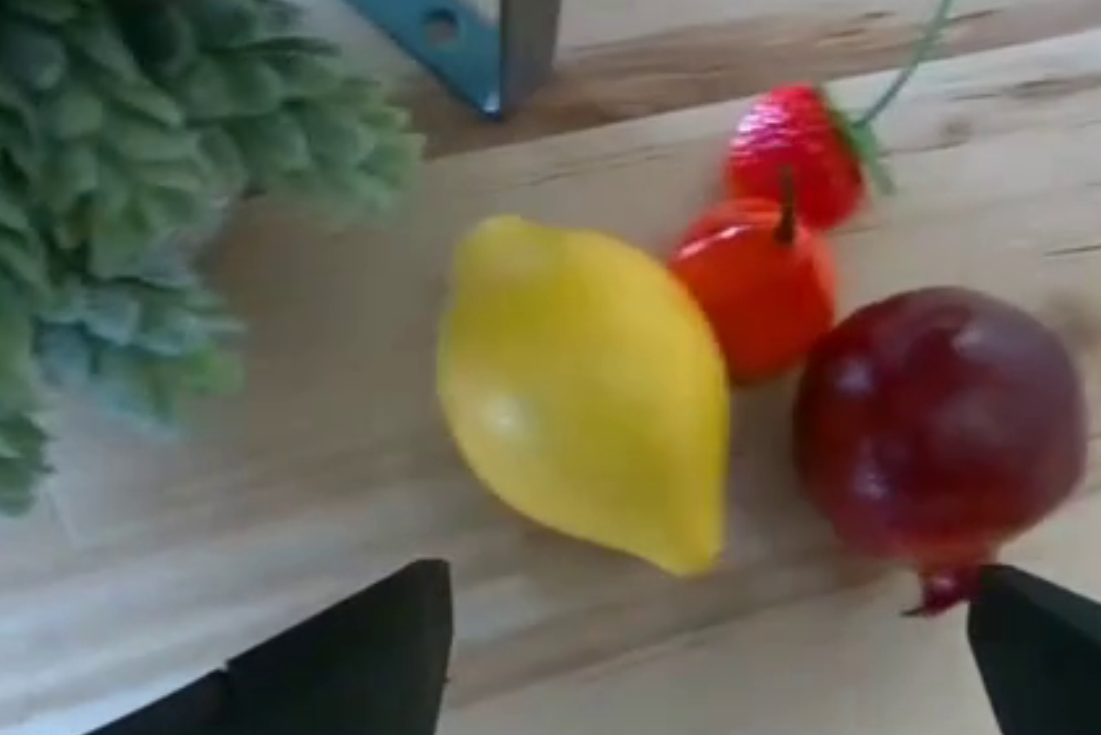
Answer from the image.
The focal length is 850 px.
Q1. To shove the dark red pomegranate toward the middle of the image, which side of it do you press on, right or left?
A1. Right.

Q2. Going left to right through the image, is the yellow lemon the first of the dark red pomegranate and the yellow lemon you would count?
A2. Yes.

